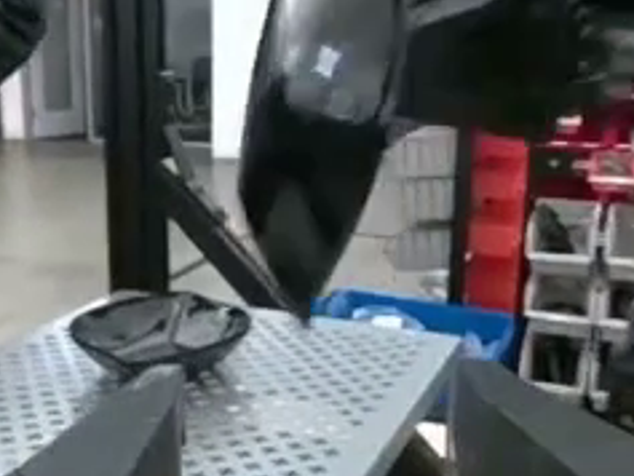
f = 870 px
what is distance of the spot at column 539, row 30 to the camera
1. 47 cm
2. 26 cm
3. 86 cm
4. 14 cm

2

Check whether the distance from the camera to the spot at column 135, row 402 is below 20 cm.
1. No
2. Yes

2

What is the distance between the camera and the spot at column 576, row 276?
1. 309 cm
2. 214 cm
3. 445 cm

2

